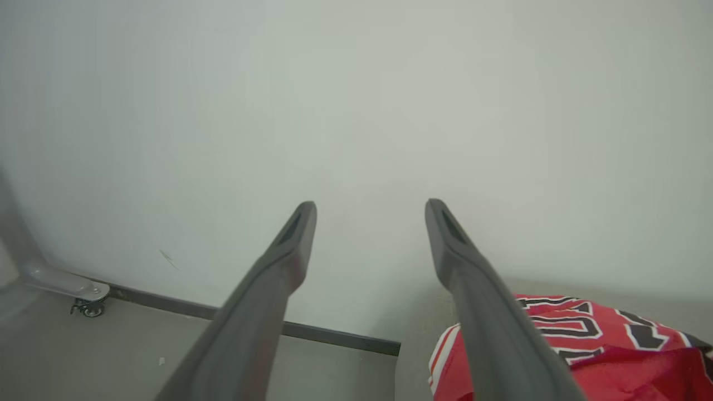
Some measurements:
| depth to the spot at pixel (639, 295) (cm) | 44.7 |
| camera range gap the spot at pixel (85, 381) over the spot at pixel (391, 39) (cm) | 15.6 |
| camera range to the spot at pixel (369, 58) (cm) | 33.6 |
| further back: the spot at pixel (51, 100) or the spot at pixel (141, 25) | spot at pixel (51, 100) |
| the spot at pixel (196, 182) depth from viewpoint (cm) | 45.7 |
